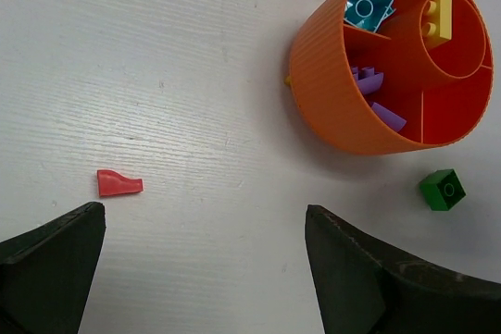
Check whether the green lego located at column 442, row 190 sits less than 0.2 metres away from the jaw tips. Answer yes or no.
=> no
